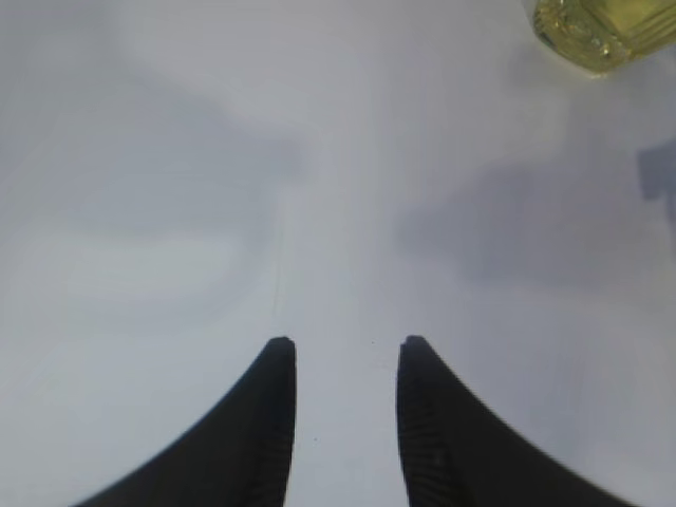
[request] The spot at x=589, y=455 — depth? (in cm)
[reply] About 29.3 centimetres
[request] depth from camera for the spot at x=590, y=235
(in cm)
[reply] About 29.2 centimetres
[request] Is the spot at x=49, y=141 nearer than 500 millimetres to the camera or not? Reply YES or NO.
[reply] YES
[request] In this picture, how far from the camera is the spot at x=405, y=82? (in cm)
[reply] About 27.5 centimetres
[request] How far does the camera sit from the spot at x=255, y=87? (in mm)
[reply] About 264 millimetres
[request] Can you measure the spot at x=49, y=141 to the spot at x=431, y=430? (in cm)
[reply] About 23.8 centimetres
